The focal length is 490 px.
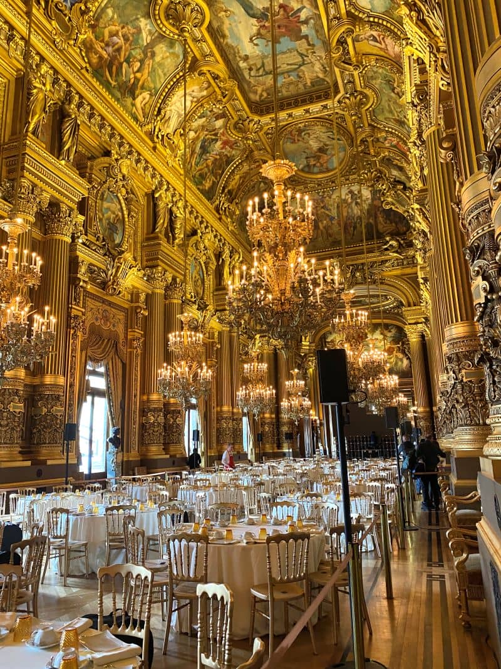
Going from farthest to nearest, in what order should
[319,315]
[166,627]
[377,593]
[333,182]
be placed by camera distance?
[333,182], [319,315], [377,593], [166,627]

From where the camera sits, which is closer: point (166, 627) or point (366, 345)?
point (166, 627)

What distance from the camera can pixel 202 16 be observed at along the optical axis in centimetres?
1298

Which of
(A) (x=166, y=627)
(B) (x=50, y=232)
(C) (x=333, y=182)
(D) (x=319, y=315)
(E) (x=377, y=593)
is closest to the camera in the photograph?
(A) (x=166, y=627)

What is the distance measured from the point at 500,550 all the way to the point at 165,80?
50.7 feet

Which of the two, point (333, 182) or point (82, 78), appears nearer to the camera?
point (82, 78)

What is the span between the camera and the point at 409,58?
874cm

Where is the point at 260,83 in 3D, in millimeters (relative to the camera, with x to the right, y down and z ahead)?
(338, -8204, 15961)

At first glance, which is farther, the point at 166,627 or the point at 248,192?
the point at 248,192

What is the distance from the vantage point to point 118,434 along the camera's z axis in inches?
524

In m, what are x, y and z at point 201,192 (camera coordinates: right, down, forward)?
(-1.90, -5.58, 19.17)

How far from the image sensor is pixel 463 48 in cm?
402

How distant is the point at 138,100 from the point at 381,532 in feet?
44.8

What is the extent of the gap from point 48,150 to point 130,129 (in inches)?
148

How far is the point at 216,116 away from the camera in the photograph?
16.9 meters

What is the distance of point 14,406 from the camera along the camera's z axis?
9.66 meters

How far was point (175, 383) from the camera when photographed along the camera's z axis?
35.9 ft

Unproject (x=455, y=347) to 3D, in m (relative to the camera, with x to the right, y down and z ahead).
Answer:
(2.72, 0.17, 6.48)

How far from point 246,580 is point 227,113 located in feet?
51.5

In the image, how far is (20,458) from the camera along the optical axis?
9.68 metres

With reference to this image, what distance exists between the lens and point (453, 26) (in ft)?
13.8

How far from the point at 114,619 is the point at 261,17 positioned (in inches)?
583

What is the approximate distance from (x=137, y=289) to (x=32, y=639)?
13.5 m
